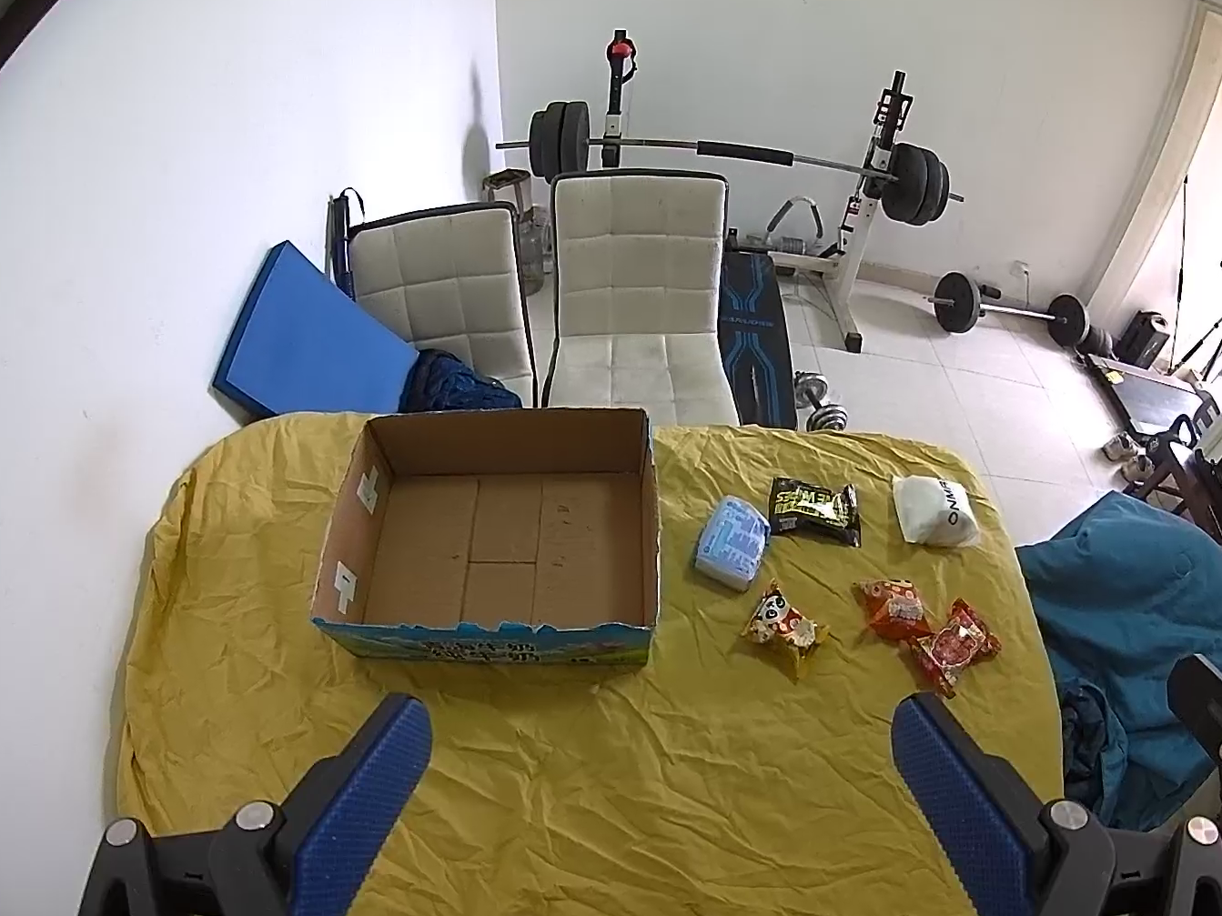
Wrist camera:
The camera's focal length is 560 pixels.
Input: Suppose the barbell was accidentally set down in the white pouch's spot. To return it, should it go right or left in this view?
Output: Left.
Input: After a quarter turn clockwise of the image, which of the barbell or the white pouch lies closer to the right edge?
Output: The barbell.
Input: In standard image coordinates, is the x value of the white pouch greater than half the image width?
Output: Yes.
